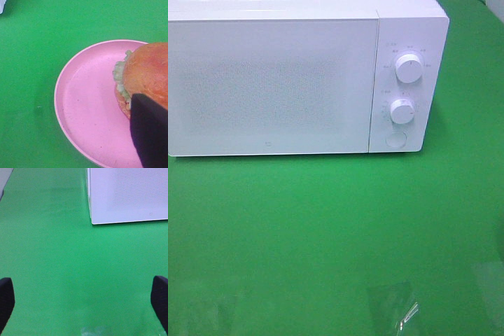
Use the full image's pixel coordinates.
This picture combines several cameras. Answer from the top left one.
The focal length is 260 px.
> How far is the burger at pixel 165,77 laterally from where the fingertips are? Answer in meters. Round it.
Right: 0.13 m
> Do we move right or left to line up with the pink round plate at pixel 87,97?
Right
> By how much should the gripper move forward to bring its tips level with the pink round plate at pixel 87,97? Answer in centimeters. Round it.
~24 cm
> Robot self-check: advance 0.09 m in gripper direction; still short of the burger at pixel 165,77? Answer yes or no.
Yes
